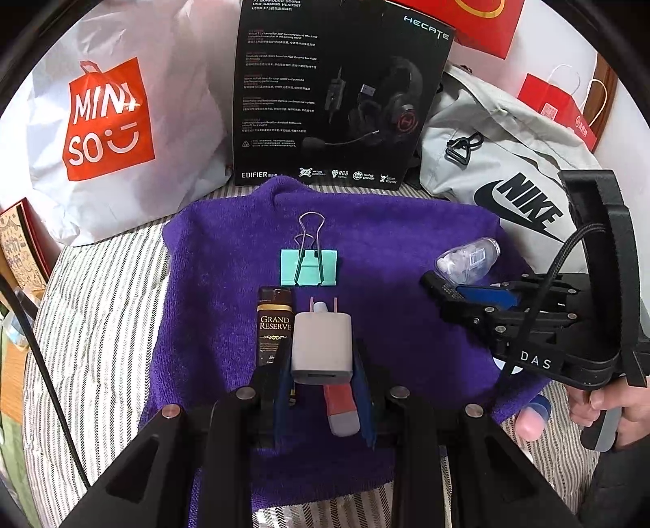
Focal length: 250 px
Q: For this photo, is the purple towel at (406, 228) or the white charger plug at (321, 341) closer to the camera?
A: the white charger plug
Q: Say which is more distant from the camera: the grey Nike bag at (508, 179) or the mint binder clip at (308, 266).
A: the grey Nike bag
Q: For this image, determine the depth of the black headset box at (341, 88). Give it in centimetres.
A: approx. 18.5 centimetres
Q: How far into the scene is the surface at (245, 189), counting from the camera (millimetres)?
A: approx. 255 millimetres
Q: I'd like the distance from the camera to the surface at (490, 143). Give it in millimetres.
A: approx. 225 millimetres
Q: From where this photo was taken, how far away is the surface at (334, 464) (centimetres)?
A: approx. 11.6 centimetres
